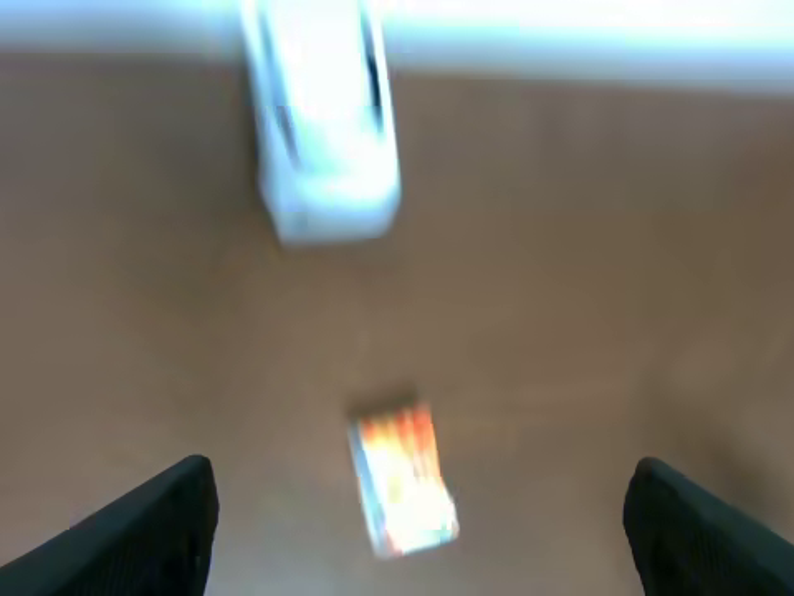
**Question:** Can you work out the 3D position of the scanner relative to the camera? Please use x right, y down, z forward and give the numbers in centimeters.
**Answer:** (-5.7, -9.6, 32.8)

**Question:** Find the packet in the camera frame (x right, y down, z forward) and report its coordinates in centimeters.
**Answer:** (-1.0, 10.9, 32.1)

